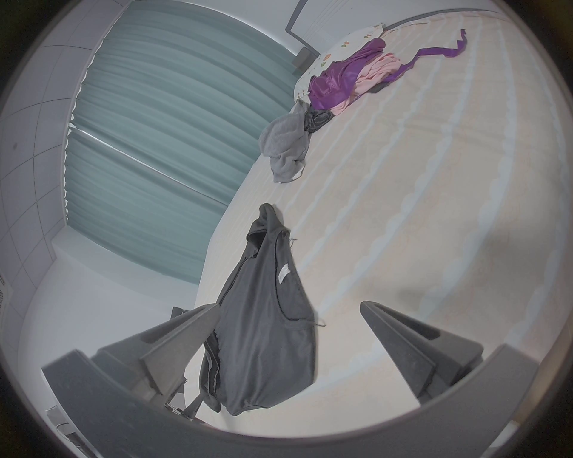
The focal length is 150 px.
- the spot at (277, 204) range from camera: 41.3 centimeters
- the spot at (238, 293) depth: 37.8 centimeters
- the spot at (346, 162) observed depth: 25.0 centimeters
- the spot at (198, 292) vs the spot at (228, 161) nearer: the spot at (198, 292)
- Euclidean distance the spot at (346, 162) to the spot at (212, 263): 88.0 centimeters
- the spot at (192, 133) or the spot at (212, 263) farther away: the spot at (192, 133)
